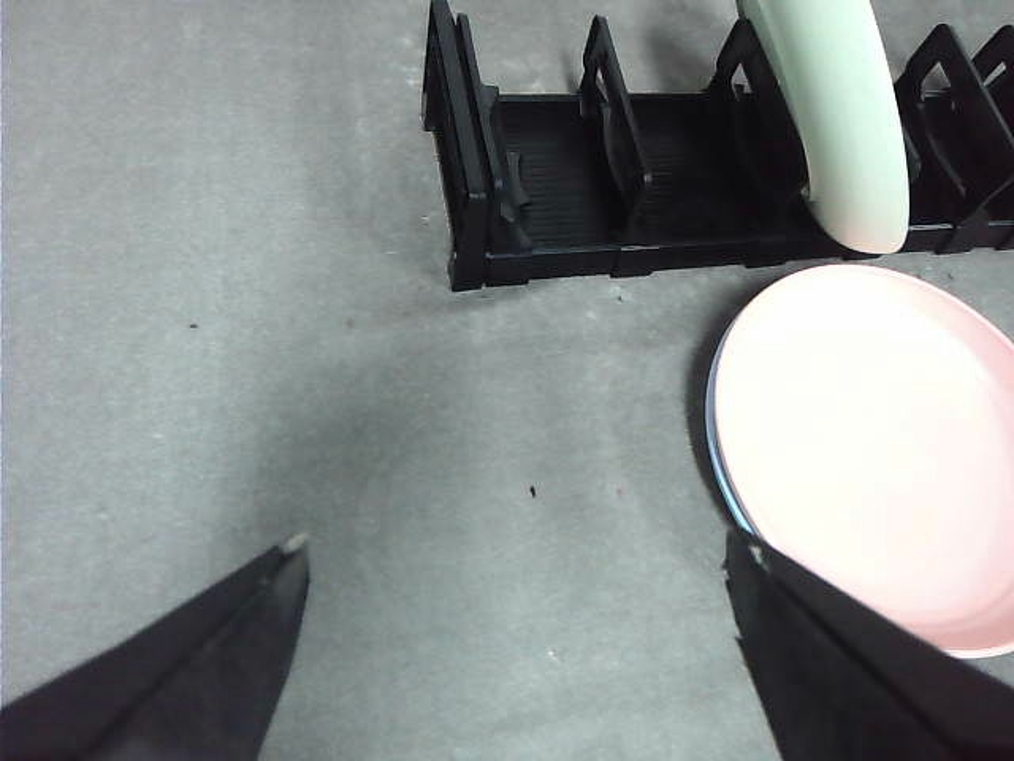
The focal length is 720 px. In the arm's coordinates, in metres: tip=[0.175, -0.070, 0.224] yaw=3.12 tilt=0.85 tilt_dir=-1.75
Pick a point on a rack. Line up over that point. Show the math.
Rack: at (596, 181)
Spot straight below the gripper: (442, 673)
Error right in the image ≈ 0.076 m
Error up in the image ≈ 0.263 m
Image right, in the arm's axes = (cos(yaw), sin(yaw)) = (cos(3.12), sin(3.12)) = (-1.000, 0.022)
Image up, in the arm's axes = (-sin(yaw), cos(yaw)) = (-0.022, -1.000)
Move = error right × image right + error up × image up = 0.076 × (-1.000, 0.022) + 0.263 × (-0.022, -1.000) = (-0.082, -0.261) m
Target = tip + move = (0.175, -0.070) + (-0.082, -0.261) = (0.093, -0.331) m
Length of the move = √((-0.082)² + (-0.261)²) = 0.274 m
Lined up to begin with (within 0.02 m)? 0.274 ≥ 0.02, so no
